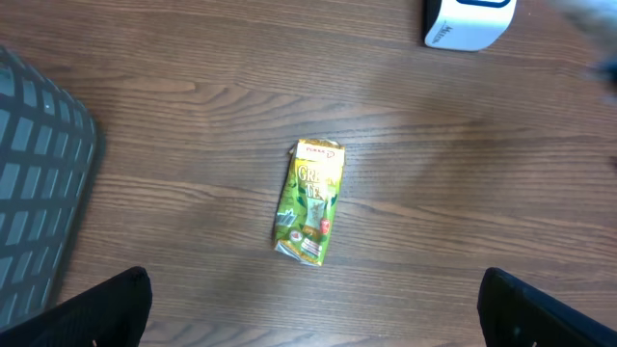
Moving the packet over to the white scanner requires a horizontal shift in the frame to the right.
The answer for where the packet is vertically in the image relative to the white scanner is down.
